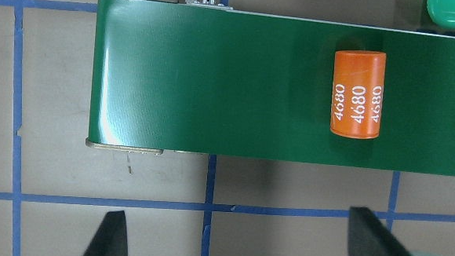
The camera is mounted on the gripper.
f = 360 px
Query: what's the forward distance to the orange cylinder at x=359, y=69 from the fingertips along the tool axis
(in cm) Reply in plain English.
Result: The remaining forward travel before the fingers are even with the orange cylinder at x=359, y=69 is 18.3 centimetres.
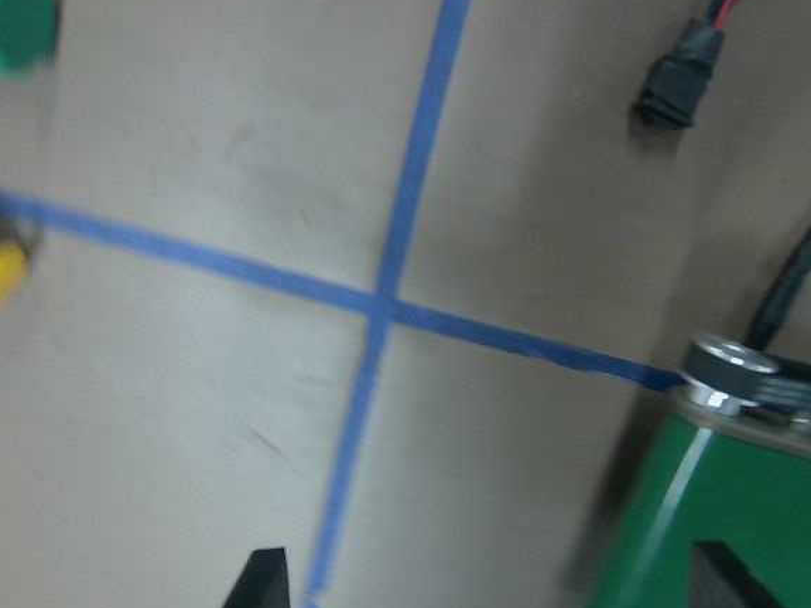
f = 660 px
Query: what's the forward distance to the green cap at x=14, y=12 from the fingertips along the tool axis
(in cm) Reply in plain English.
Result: The remaining forward travel before the fingers are even with the green cap at x=14, y=12 is 7.9 centimetres.
